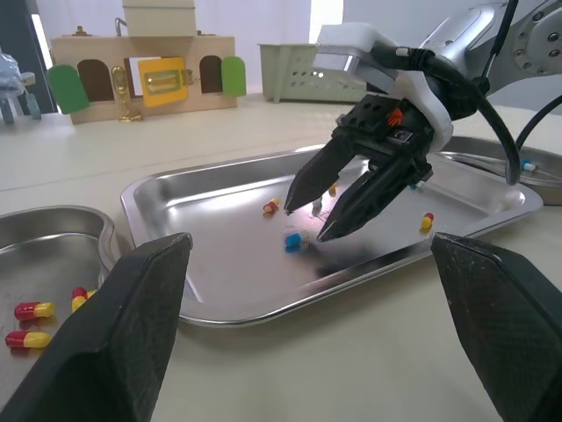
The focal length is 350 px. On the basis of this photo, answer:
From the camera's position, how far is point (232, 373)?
154 mm

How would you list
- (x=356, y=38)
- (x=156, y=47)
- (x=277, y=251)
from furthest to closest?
1. (x=156, y=47)
2. (x=277, y=251)
3. (x=356, y=38)

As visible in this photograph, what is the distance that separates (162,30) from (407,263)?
1.831ft

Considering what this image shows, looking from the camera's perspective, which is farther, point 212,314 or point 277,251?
point 277,251

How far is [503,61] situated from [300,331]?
8.58 inches

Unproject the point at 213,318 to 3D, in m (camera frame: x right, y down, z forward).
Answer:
(-0.034, 0.050, 0.157)

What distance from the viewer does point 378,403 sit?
0.143 metres

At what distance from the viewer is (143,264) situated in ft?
0.234

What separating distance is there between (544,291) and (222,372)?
0.132 m

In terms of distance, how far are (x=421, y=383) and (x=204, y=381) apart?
0.096 meters

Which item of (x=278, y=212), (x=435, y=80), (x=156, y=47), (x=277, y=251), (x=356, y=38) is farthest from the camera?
(x=156, y=47)

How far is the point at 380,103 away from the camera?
0.219m

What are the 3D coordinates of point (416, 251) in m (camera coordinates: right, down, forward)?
(0.081, 0.026, 0.215)

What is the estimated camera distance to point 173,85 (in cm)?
61.8

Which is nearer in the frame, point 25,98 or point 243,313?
point 243,313

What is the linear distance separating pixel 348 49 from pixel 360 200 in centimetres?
8.7

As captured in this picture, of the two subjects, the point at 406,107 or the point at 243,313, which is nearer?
the point at 243,313

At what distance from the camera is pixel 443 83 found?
0.673 feet

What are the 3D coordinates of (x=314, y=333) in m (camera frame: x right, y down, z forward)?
(0.014, 0.063, 0.175)

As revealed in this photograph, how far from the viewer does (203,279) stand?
0.698 ft

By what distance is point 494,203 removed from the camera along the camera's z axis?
0.296m

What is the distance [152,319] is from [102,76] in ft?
2.081

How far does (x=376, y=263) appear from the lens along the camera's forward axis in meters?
0.202
